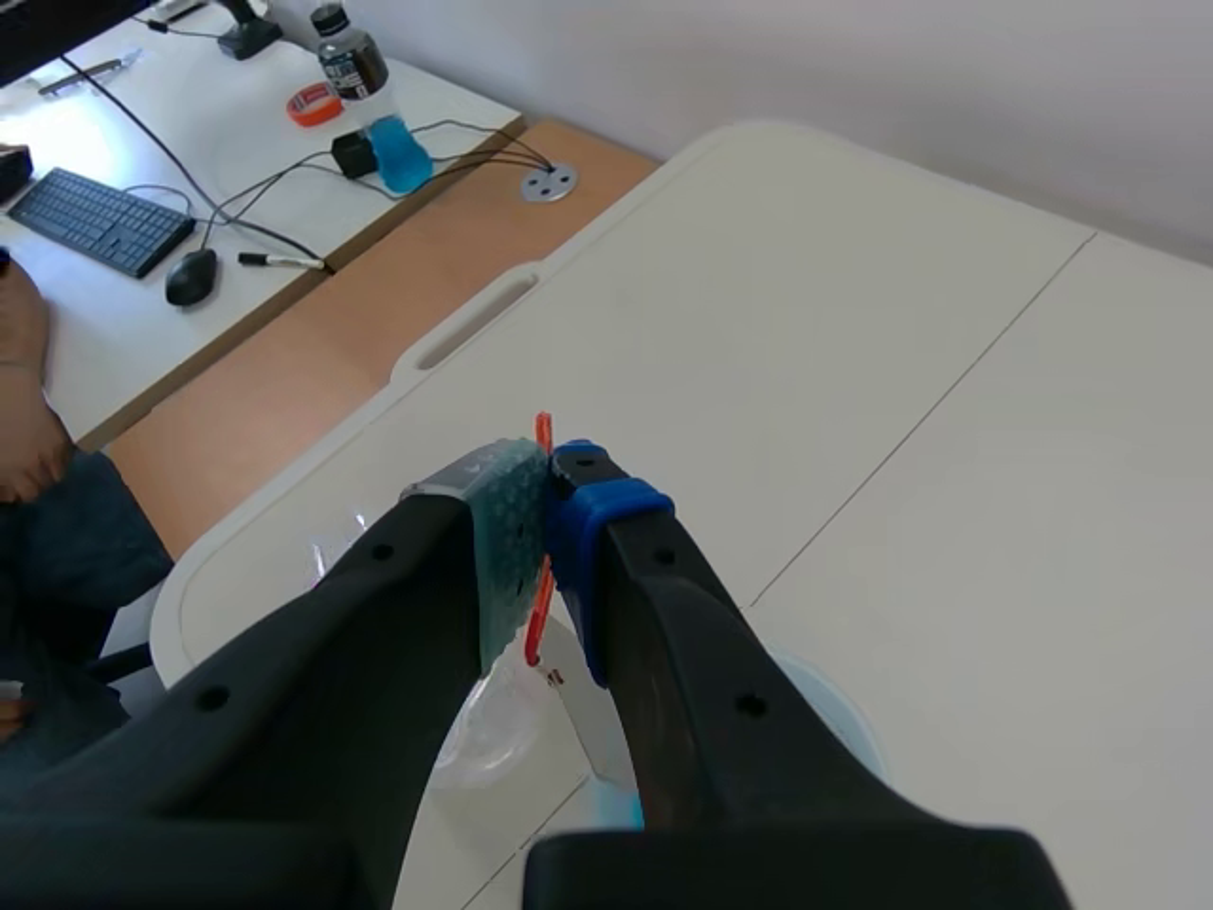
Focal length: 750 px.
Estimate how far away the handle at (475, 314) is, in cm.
52.7
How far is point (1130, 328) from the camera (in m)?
0.38
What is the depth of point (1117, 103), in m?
0.49
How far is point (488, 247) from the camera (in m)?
0.89
